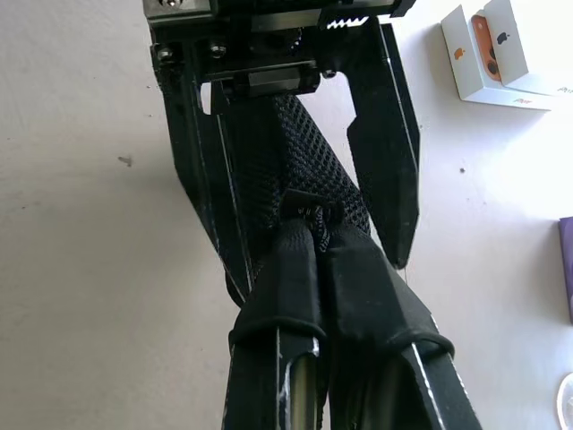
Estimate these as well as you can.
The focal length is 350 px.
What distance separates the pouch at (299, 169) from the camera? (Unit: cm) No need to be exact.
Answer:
about 13 cm
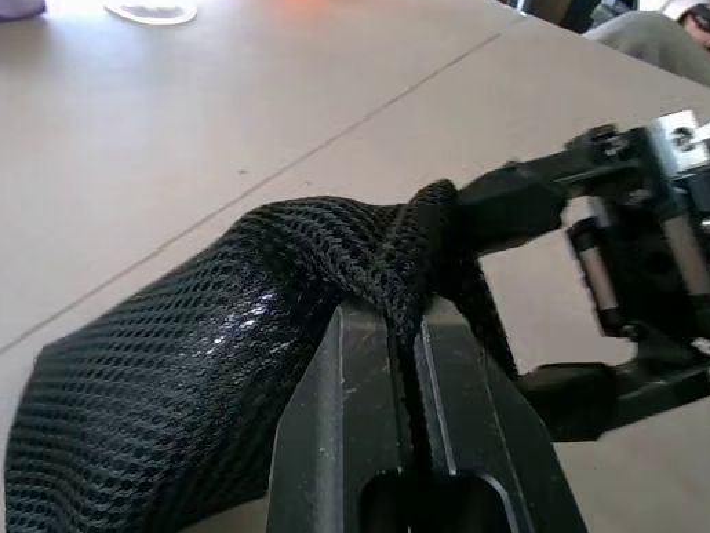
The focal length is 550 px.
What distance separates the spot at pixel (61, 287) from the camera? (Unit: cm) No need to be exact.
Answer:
about 20 cm
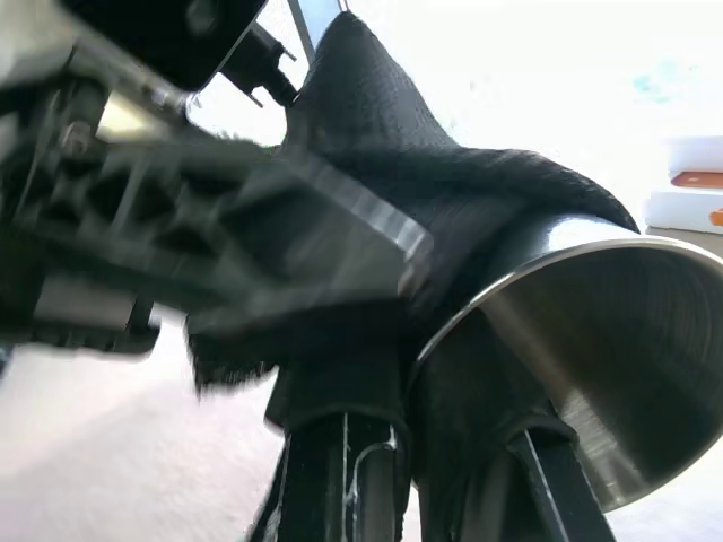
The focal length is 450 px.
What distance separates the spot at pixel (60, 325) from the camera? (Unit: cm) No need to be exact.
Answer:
about 9 cm
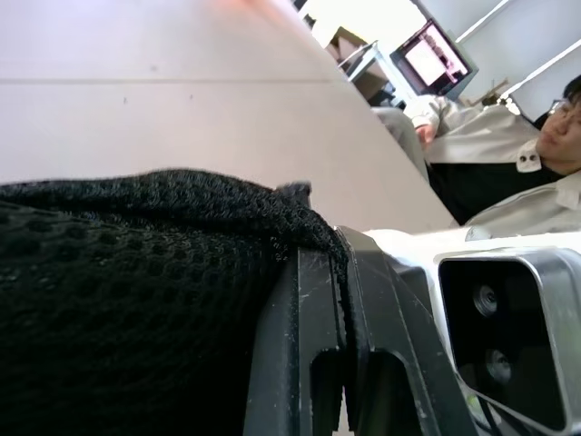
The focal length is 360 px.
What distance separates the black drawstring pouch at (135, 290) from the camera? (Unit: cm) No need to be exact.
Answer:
about 6 cm
